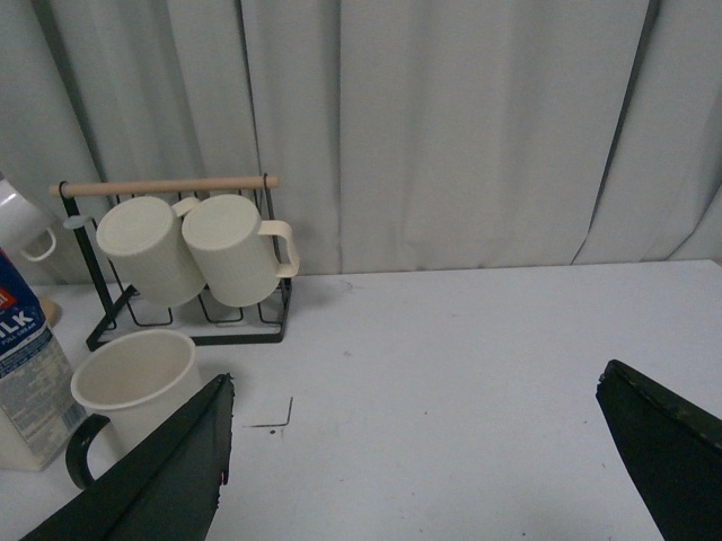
Work out how far the spot at pixel (489, 354) is from the camera's viewpoint. Round it.
50 centimetres
The spot at pixel (489, 354) to the spot at pixel (152, 498), how far? Round it.
46 centimetres
Which is closer to the camera if you compare the spot at pixel (466, 468) and the spot at pixel (503, 144)?
the spot at pixel (466, 468)
Depth estimate for the spot at pixel (662, 64), please. Round it.
48 centimetres
Which of these two is further from the camera: the spot at pixel (522, 397), the spot at pixel (466, 283)?
the spot at pixel (466, 283)
Please determine how far apart the spot at pixel (503, 144) and the spot at pixel (466, 468) are. Round it.
37 centimetres
Depth to the spot at pixel (152, 498), please. Round it.
7 centimetres
What is the distance between the spot at pixel (662, 64) and the spot at pixel (522, 397), measured point to point? Round it.
39 centimetres
